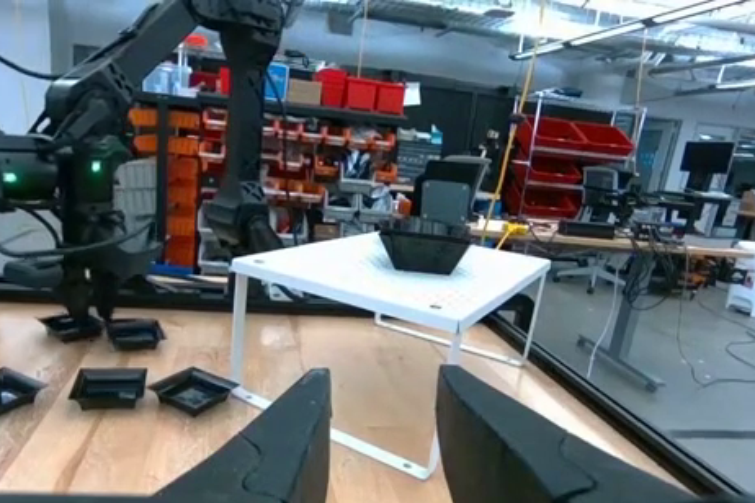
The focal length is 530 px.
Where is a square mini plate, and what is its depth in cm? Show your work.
Location: (108, 389)
Edges: (72, 389), (142, 389)
Apparent span = 142 - 72 = 70 px
Real span ≈ 6.1 cm
Depth = focal length * real span / apparent span = 530 * 6.1 / 70 = 46.2 cm
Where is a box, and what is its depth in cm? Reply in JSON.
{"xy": [304, 90], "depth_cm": 211.4}
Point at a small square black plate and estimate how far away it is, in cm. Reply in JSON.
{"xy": [0, 391], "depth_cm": 46.5}
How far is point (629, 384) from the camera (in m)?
2.66
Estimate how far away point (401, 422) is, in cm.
50.2
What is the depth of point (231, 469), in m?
0.07
